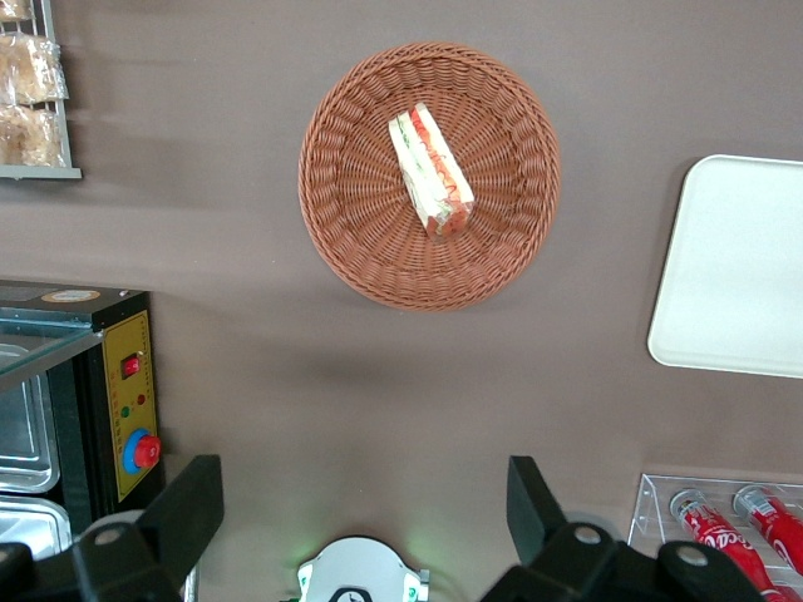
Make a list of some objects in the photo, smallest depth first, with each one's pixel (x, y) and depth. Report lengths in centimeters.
1. wrapped sandwich: [442, 197], 47.9 cm
2. bagged bread: [30, 67], 55.3 cm
3. black yellow oven: [79, 437], 55.9 cm
4. bagged bread: [28, 137], 57.1 cm
5. round wicker basket: [358, 213], 60.0 cm
6. white tray: [730, 297], 61.4 cm
7. red soda bottle: [703, 522], 65.0 cm
8. red soda bottle: [755, 504], 65.8 cm
9. clear plastic container: [653, 523], 70.7 cm

